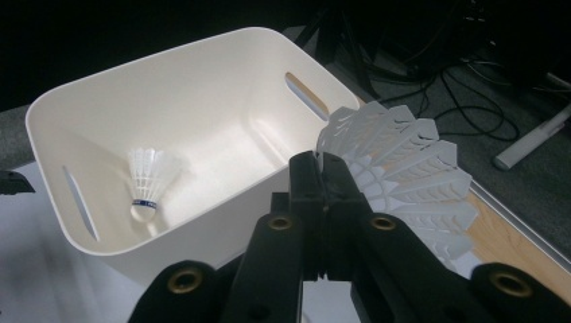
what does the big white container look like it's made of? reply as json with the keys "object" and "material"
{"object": "white container", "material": "plastic"}
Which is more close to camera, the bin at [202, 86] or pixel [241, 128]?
the bin at [202, 86]
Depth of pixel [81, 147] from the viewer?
295 mm
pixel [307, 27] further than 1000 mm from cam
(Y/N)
Y
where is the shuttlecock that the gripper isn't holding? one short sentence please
it's lying inside the white bin.
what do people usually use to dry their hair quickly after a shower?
a hair dryer
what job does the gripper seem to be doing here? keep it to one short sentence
it seems to be putting shuttlecocks into a bin.
